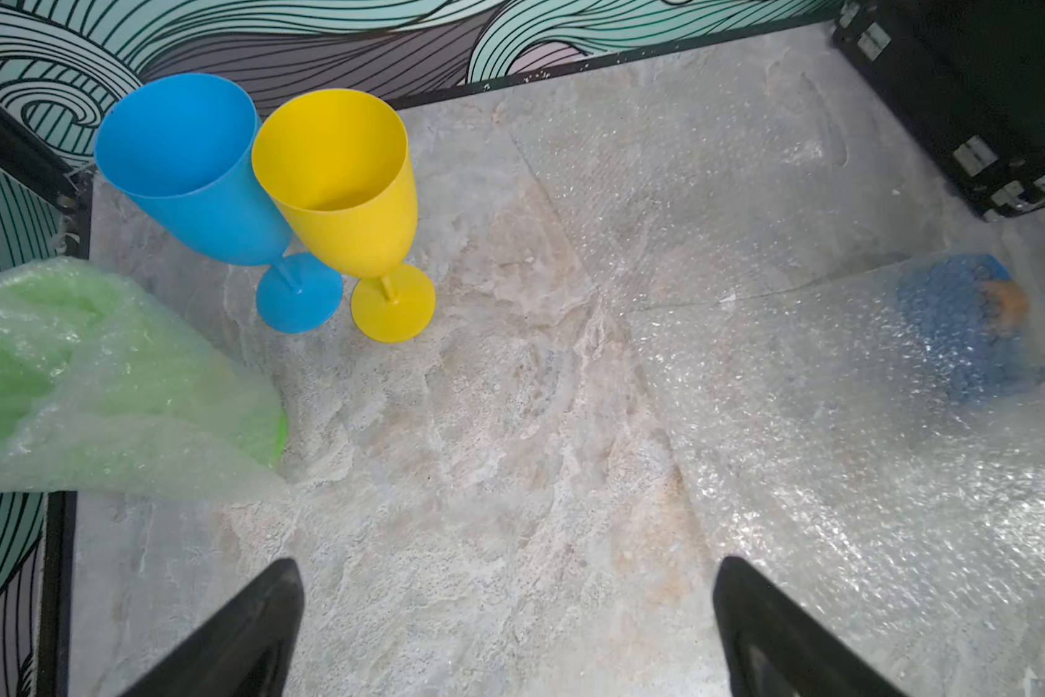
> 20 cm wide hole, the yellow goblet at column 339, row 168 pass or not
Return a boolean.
True
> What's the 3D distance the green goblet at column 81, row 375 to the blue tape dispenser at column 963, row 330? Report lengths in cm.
62.4 cm
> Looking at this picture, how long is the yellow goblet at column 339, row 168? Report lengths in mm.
182 mm
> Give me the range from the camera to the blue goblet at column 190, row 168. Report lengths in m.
0.268 m
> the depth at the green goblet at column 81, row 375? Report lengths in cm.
16.0 cm
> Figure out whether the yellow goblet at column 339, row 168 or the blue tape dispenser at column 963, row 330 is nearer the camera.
The yellow goblet
